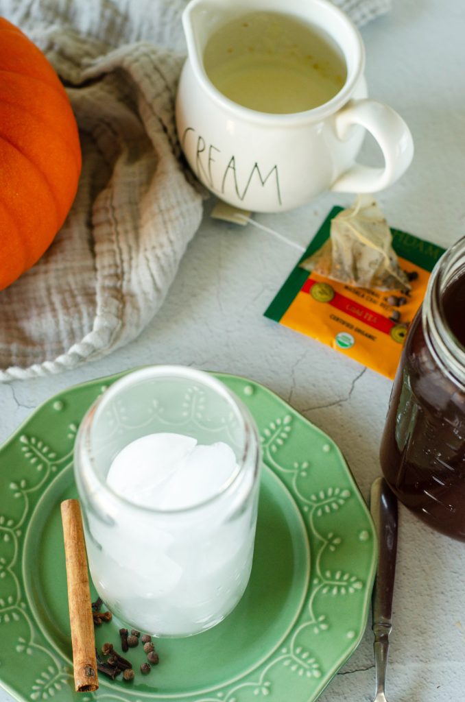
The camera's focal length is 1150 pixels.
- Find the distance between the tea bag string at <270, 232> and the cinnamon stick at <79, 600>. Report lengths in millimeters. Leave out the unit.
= 240
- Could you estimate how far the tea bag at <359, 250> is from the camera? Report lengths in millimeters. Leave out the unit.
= 596
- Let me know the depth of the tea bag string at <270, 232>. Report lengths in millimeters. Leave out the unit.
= 628
